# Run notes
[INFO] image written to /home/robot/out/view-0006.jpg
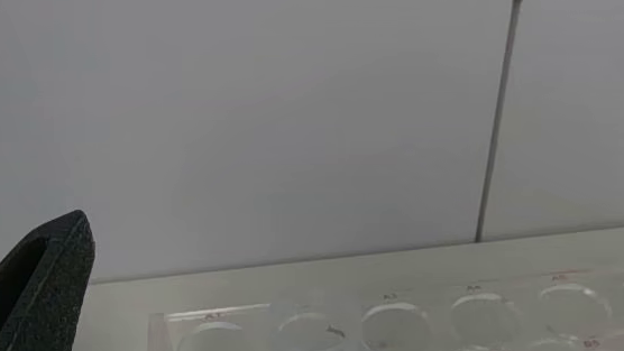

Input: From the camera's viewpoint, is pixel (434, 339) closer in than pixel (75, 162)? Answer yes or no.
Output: yes
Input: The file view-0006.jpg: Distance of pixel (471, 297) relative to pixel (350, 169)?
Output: approximately 113 mm
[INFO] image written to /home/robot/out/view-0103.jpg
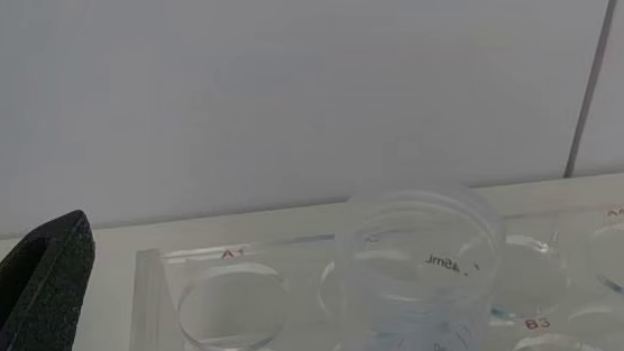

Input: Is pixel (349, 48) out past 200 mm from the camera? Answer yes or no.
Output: yes
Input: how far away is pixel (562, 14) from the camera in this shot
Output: approximately 282 mm
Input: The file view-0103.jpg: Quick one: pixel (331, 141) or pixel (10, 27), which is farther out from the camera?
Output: pixel (331, 141)
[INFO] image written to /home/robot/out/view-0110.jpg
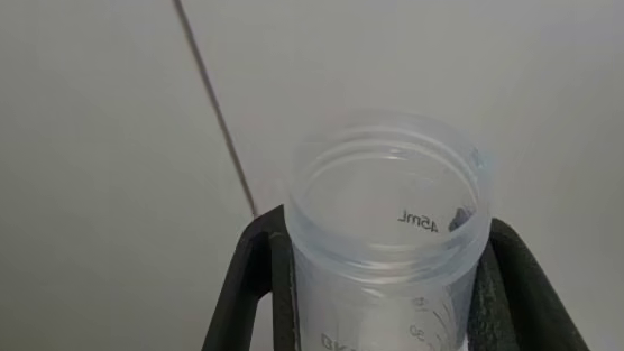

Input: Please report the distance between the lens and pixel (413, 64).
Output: approximately 318 mm
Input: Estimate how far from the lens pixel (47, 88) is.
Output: approximately 440 mm
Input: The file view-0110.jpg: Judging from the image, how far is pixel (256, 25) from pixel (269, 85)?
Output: approximately 33 mm
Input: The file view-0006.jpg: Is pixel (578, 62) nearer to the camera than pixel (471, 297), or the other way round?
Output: pixel (471, 297)
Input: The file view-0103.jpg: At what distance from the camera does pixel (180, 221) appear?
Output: approximately 325 mm
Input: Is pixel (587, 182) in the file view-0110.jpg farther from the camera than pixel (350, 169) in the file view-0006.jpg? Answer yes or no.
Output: no
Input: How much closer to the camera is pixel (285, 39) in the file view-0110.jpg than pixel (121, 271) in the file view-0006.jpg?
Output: 75 mm
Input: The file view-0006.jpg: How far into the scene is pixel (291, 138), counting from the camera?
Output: approximately 368 mm
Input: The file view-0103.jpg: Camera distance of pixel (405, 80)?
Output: approximately 292 mm
